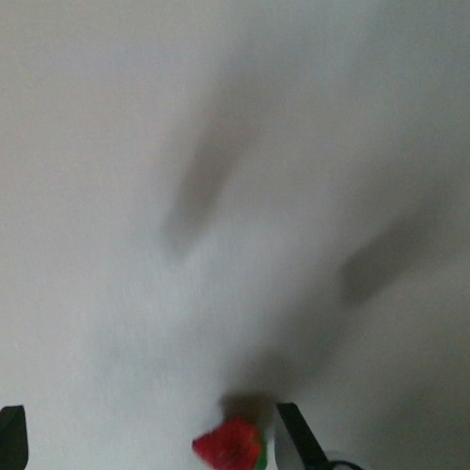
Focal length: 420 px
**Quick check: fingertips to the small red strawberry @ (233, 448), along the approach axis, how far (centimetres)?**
The forward offset of the small red strawberry @ (233, 448) from the gripper's fingertips along the gripper's pointing direction is 3.6 cm.

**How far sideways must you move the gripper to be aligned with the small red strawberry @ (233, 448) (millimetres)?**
Measured sideways from the fingers, the position of the small red strawberry @ (233, 448) is 38 mm to the right.

